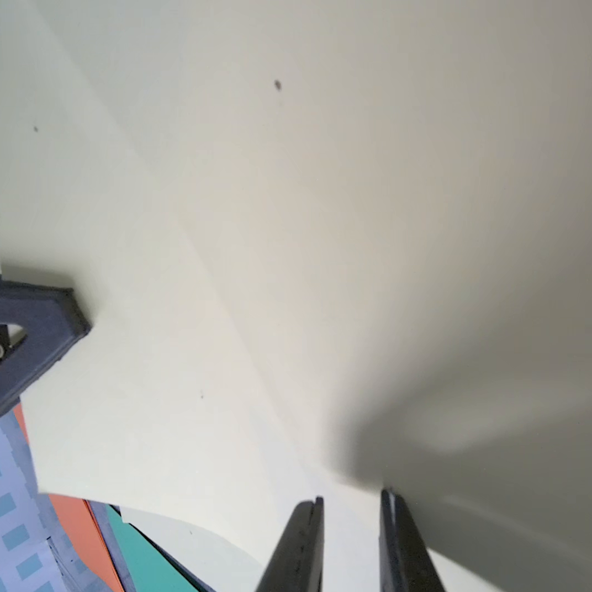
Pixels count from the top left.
Operator: How far are you from the yellow papers seen at (342, 230)? Measure from the fingertips.
(A) 7cm (B) 2cm (C) 4cm
Robot: A
